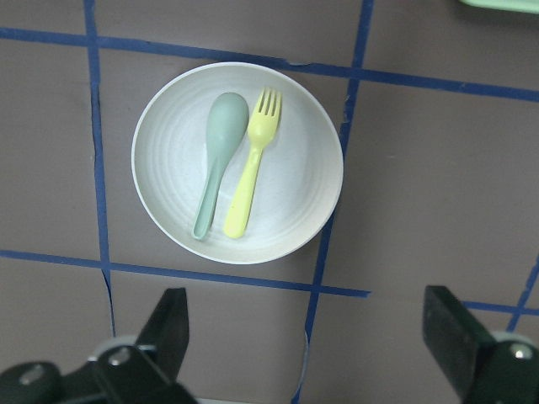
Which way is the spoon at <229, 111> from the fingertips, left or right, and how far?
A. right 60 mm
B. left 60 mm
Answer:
B
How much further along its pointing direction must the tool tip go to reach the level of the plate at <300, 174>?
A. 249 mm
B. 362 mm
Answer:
A
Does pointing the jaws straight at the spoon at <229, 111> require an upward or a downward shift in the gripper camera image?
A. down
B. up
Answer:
B
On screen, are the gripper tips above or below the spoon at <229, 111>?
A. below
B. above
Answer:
A
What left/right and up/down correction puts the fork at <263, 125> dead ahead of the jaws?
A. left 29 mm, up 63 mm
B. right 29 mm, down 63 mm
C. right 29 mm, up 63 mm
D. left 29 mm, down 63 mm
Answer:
A
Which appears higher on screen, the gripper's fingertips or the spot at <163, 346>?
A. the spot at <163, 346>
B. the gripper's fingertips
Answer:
B
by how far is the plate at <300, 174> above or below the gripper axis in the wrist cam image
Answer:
up 14 mm
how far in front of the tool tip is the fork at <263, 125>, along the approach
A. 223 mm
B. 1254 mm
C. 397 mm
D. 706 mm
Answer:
A
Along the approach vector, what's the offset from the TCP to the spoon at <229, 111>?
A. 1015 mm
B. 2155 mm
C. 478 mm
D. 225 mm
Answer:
D
